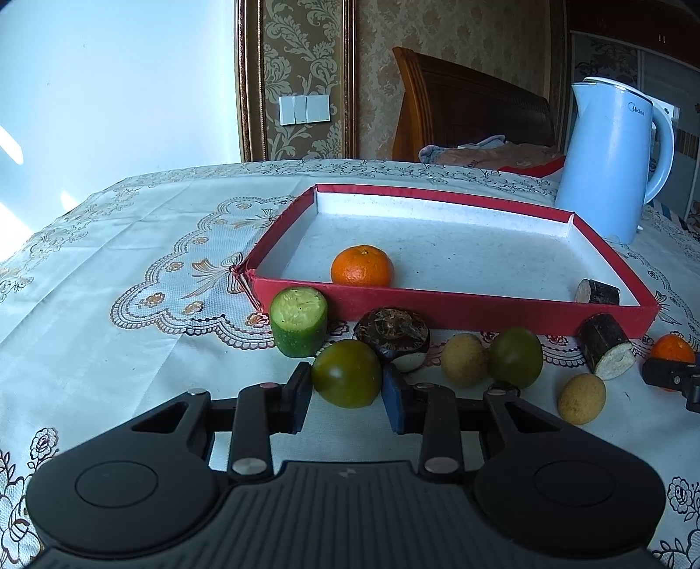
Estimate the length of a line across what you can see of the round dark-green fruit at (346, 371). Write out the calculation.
Real size ≈ 3.2 cm
Endpoints: (346, 339), (346, 408)
Size in pixels = 408 - 339 = 69 px
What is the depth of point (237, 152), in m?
0.831
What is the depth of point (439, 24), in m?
1.070
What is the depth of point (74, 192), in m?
0.630
